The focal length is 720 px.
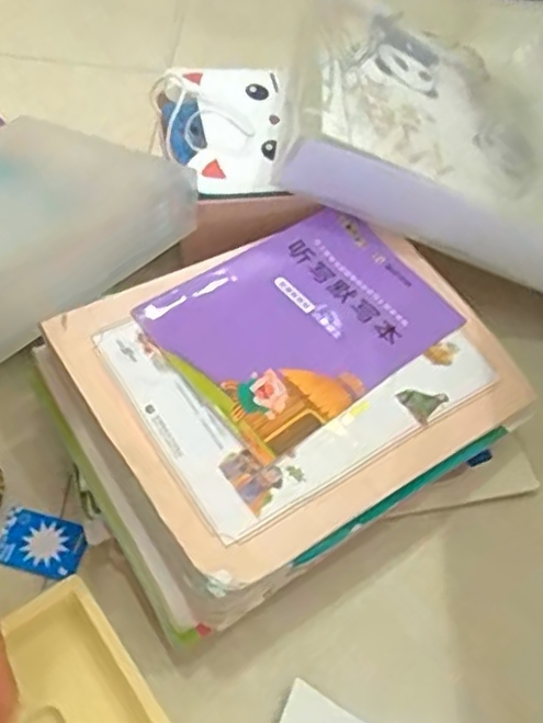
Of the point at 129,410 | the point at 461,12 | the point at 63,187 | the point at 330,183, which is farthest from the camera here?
the point at 461,12

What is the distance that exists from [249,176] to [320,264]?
0.102 meters

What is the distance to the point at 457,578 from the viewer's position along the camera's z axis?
0.520 meters

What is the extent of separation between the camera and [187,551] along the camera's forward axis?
0.396 meters

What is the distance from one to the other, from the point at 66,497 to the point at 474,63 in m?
0.544

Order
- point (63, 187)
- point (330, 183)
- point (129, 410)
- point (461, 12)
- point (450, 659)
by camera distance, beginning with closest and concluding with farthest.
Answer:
point (129, 410)
point (450, 659)
point (63, 187)
point (330, 183)
point (461, 12)

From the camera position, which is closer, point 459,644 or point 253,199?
point 459,644

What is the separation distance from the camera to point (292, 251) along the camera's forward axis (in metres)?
0.548

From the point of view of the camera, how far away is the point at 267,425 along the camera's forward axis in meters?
0.461

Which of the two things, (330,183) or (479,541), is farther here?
(330,183)

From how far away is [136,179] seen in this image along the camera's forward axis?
1.904 feet

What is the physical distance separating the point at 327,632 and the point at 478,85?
494 mm

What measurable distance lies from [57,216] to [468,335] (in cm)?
34.6

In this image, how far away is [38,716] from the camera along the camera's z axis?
427mm

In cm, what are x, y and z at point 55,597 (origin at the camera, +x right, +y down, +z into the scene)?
(-13.2, 14.2, 45.4)

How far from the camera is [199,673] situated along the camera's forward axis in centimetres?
46.0

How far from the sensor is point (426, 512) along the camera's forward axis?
542 mm

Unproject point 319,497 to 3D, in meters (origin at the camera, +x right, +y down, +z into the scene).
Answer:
(0.028, 0.079, 0.438)

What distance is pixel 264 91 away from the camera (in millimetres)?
626

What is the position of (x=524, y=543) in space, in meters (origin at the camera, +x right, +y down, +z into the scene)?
(0.181, 0.129, 0.536)

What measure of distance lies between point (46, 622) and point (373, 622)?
0.208m

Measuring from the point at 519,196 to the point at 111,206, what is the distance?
1.118 ft

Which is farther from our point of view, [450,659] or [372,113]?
[372,113]
